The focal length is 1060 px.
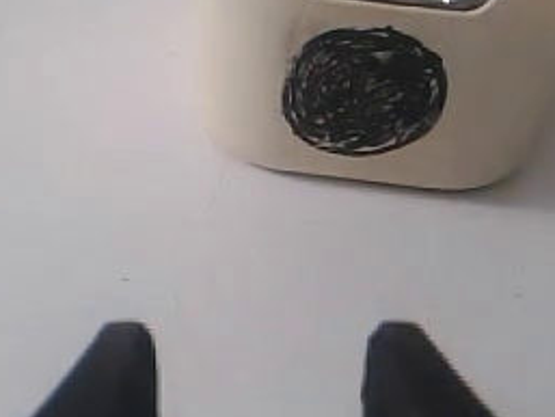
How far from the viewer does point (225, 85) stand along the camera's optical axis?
0.453 metres

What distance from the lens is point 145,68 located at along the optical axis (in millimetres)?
546

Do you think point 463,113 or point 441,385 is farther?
point 463,113

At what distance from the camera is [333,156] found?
0.459 metres

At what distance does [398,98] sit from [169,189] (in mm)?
106

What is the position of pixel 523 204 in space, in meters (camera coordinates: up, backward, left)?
(0.002, -0.480, -0.110)

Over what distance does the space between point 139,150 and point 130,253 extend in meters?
0.077

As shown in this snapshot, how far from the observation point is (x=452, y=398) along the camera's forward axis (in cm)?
10.0

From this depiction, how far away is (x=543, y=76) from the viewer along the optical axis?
1.467ft

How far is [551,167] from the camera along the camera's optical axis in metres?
0.508

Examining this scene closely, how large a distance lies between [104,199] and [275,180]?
0.252 feet

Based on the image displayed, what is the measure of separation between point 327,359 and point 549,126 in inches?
8.58

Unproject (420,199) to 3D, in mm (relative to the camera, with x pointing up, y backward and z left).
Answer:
(4, -473, -63)

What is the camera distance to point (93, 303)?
1.293 feet

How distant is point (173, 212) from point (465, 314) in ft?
0.411

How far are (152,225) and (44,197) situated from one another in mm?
48

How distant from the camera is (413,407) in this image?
9.8 centimetres

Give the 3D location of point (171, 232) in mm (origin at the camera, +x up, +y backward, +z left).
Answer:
(-10, -434, 43)

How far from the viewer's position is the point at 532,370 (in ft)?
1.283
